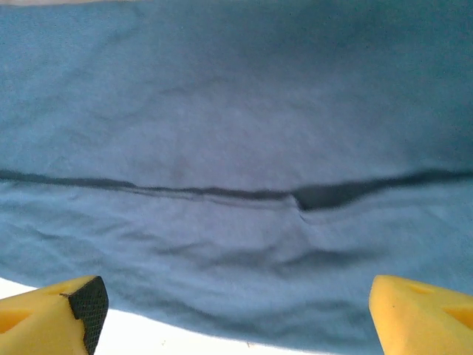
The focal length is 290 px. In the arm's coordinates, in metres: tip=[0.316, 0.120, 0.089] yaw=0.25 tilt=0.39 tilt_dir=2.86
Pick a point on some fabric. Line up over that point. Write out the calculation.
Fabric: pixel (235, 159)
Where the gripper would land: (283, 208)
Offset right in the picture ≈ -0.028 m
Offset up in the picture ≈ 0.027 m
Picture right, in the arm's axes = (cos(yaw), sin(yaw)) = (cos(0.25), sin(0.25)) = (0.969, 0.247)
Picture up, in the arm's axes = (-sin(yaw), cos(yaw)) = (-0.247, 0.969)
Move = offset right × picture right + offset up × picture up = -0.028 × (0.969, 0.247) + 0.027 × (-0.247, 0.969) = (-0.034, 0.019) m
New position = tip + move = (0.316, 0.120) + (-0.034, 0.019) = (0.282, 0.139) m
Length of the move = √((-0.034)² + 0.019²) = 0.039 m
Already lined up (within 0.02 m)? 0.039 ≥ 0.02, so no
